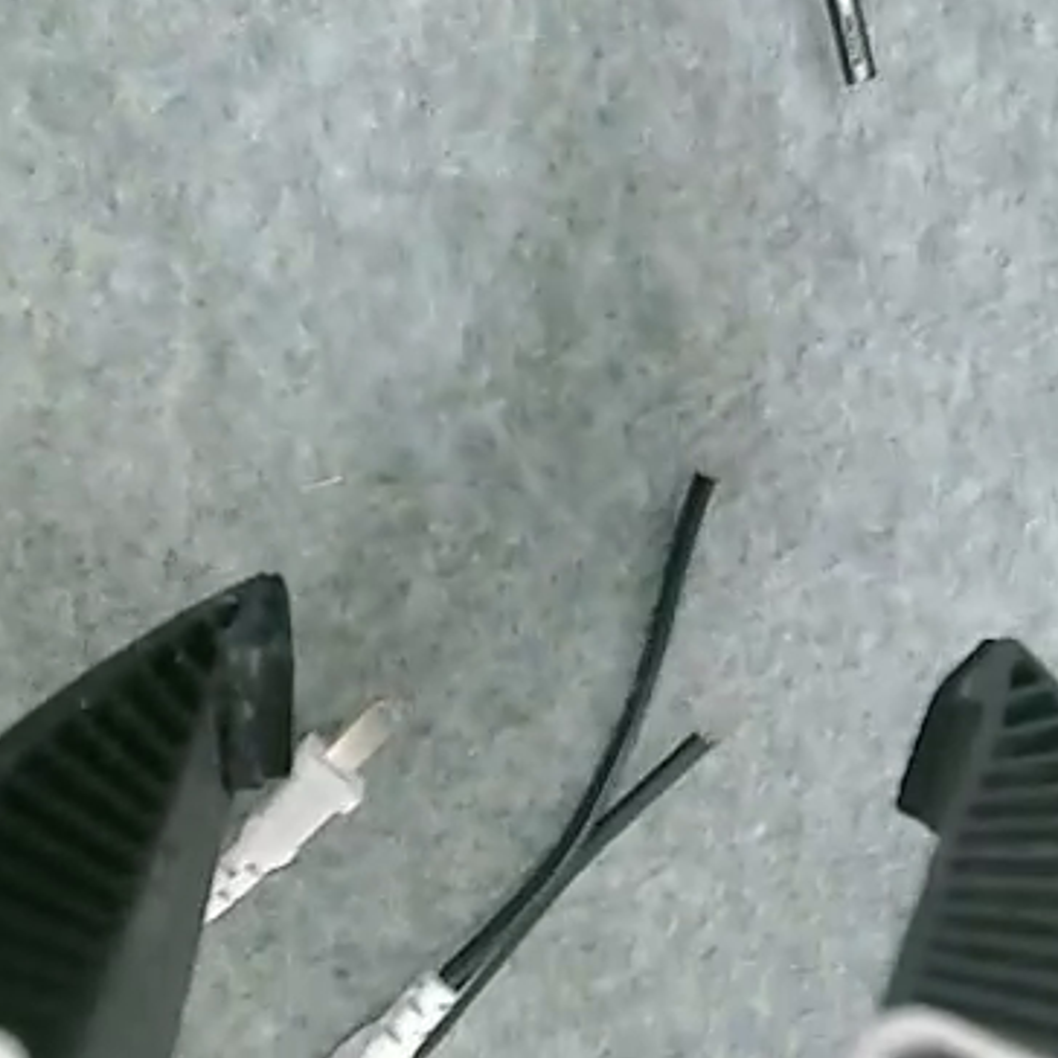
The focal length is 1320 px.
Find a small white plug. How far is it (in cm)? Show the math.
Position in the image: (324, 786)
Edges: (241, 900), (377, 705)
Span in pixels = √((377 − 241)² + (900 − 705)²) = 238 px
Real span ≈ 4.8 cm
Distance = focal length × real span / span in pixels = 1320 × 4.8 / 238 = 26.6 cm
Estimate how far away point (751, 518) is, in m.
0.30
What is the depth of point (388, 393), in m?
0.25
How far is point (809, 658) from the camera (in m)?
0.32
